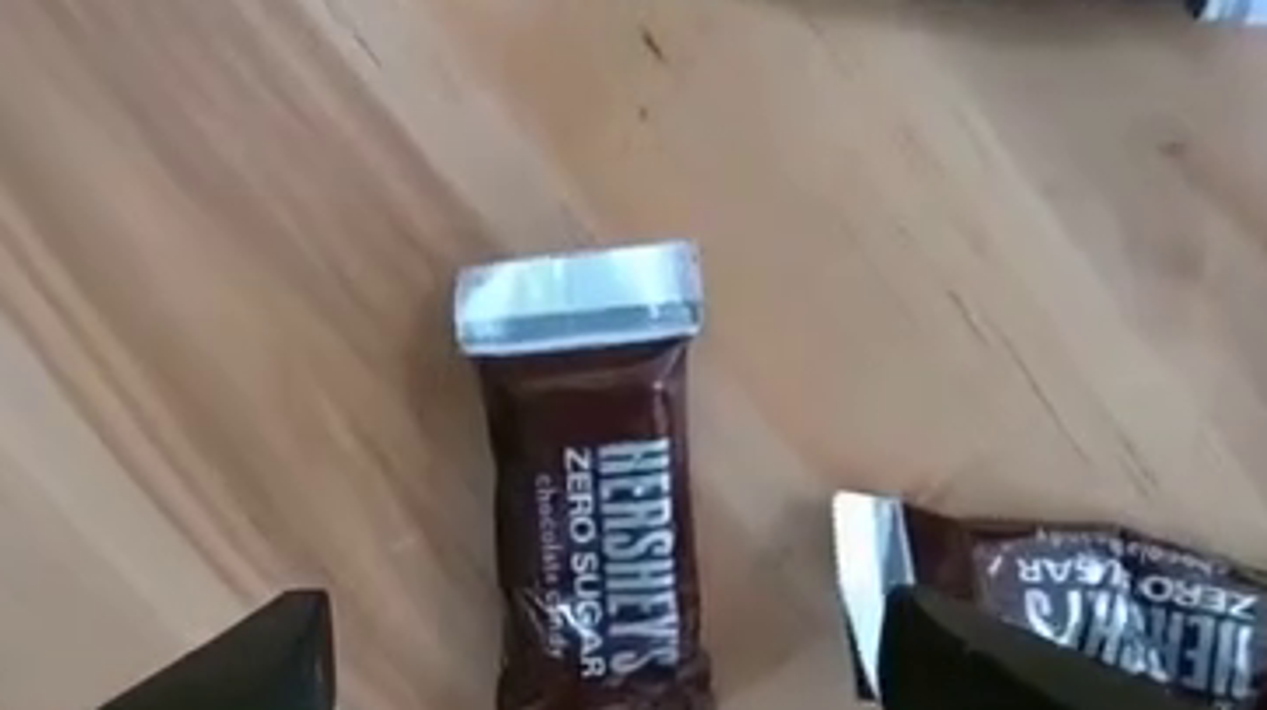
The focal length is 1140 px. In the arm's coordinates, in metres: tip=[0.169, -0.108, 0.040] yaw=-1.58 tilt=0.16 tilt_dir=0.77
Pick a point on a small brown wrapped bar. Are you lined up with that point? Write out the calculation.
Small brown wrapped bar: pixel (596, 568)
Spot straight below the gripper: (632, 495)
Error right in the image ≈ -0.004 m
Error up in the image ≈ -0.011 m
Image right, in the arm's axes = (cos(yaw), sin(yaw)) = (cos(-1.58), sin(-1.58)) = (-0.009, -1.000)
Image up, in the arm's axes = (-sin(yaw), cos(yaw)) = (1.000, -0.009)
Move = error right × image right + error up × image up = -0.004 × (-0.009, -1.000) + (-0.011) × (1.000, -0.009) = (-0.011, 0.004) m
Target = tip + move = (0.169, -0.108) + (-0.011, 0.004) = (0.158, -0.104) m
Length of the move = √((-0.011)² + 0.004²) = 0.012 m
Lined up (within 0.02 m)? 0.012 < 0.02, so yes
